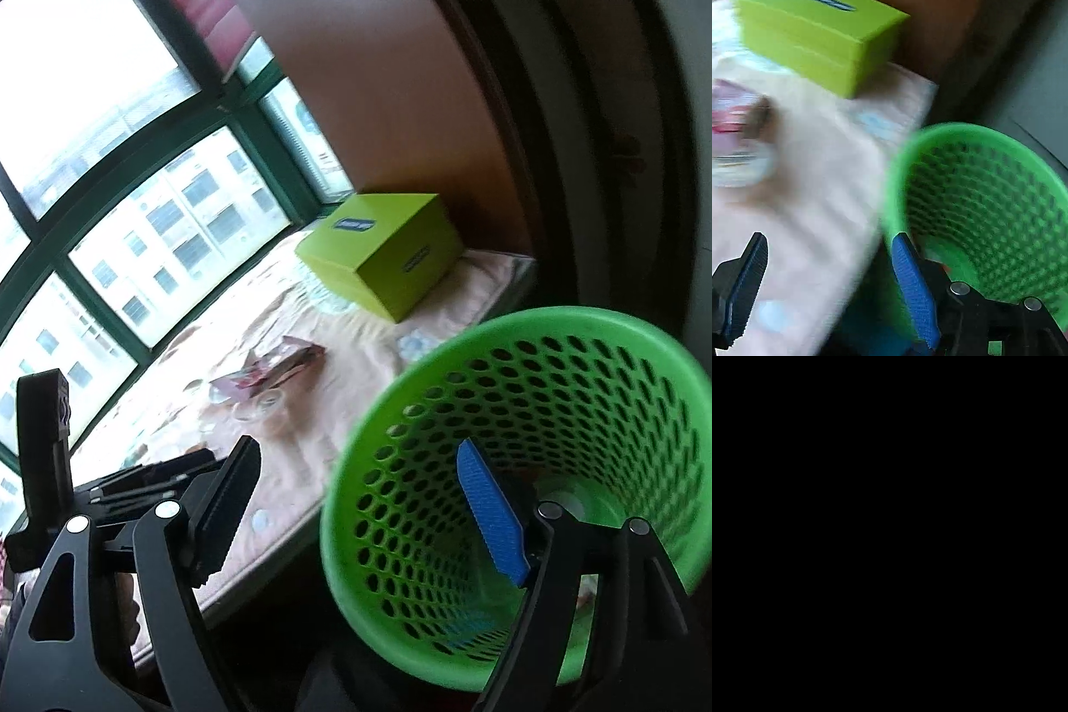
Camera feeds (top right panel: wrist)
Along the viewing direction, how far away is the green perforated trash basket @ x=1001, y=214, in inches?
=> 15.4 inches
what is distance of the lime-green tissue box @ x=824, y=33 to the camera
Report lengths in inches.
=> 10.2 inches
distance from camera to the purple-pink wrapper @ x=725, y=115, in inches?
=> 7.5 inches
Let me know the depth of the spot at x=862, y=34. Report lengths in inches.
=> 10.3 inches
The spot at x=1015, y=32 is how far from the camera, in inches?
=> 22.9 inches
Between the spot at x=912, y=268 and the spot at x=913, y=70, how much farther out is the latter, in inches?
=> 13.0 inches
The purple-pink wrapper @ x=725, y=115 to the green perforated trash basket @ x=1001, y=214, how far, in inches?
=> 15.4 inches
